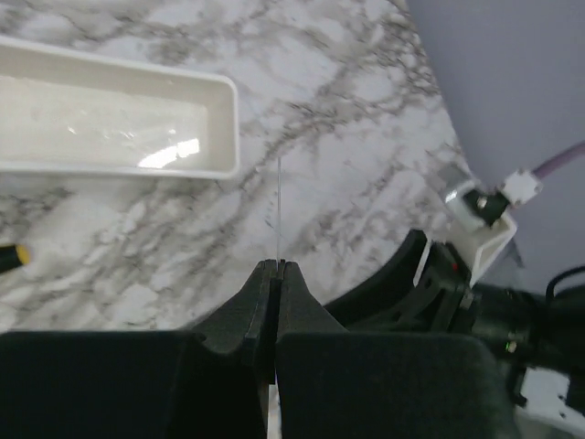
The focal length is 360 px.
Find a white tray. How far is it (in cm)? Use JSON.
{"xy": [79, 112], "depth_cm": 32.5}
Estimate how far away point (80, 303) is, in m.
0.327
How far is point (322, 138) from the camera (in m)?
0.474
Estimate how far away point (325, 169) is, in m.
0.477
